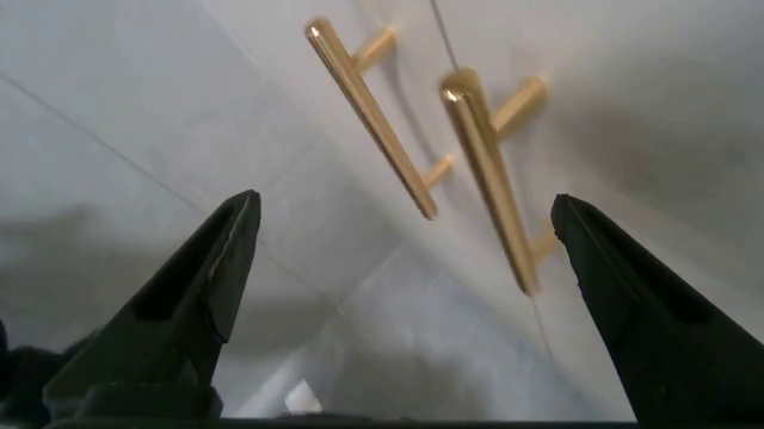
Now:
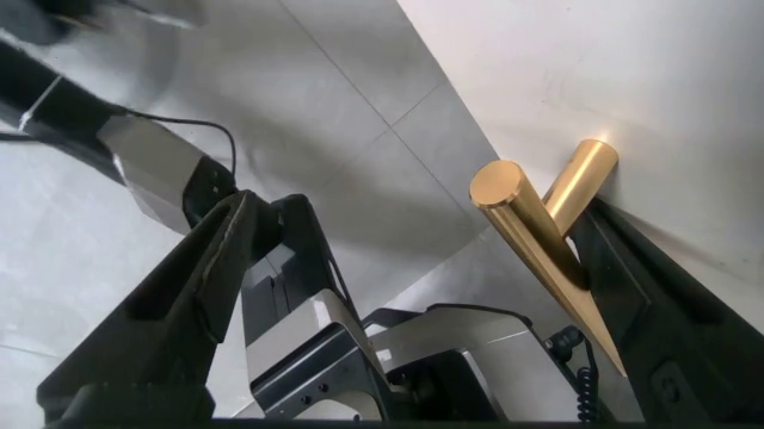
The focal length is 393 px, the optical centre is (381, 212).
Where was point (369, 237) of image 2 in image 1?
hidden
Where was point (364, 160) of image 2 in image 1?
hidden
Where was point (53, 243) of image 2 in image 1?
out of view
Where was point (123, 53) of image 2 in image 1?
out of view
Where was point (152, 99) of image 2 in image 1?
out of view
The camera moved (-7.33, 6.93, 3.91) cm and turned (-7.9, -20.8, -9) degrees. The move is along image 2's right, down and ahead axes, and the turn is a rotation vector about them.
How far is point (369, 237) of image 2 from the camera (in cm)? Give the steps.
In image 1: hidden, so can't triangulate
Estimated depth ~ 81.9 cm
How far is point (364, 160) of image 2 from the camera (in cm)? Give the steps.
In image 1: hidden, so can't triangulate
Estimated depth ~ 68.4 cm
